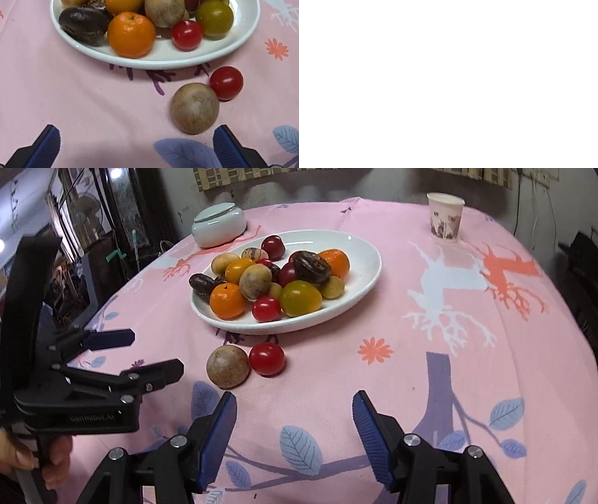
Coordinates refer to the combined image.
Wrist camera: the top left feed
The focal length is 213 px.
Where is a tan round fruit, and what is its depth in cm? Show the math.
Position in the image: (194, 107)
Opposite edges: (175, 126), (212, 90)
Size in the image = √((212 − 175)² + (126 − 90)²) = 52 px
Real size ≈ 4.1 cm
Distance = focal length × real size ÷ size in the image = 213 × 4.1 ÷ 52 = 16.8 cm
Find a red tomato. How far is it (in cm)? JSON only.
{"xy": [226, 82], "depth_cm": 16.8}
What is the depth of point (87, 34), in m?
0.19
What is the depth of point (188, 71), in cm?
20.1
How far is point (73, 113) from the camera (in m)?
0.18
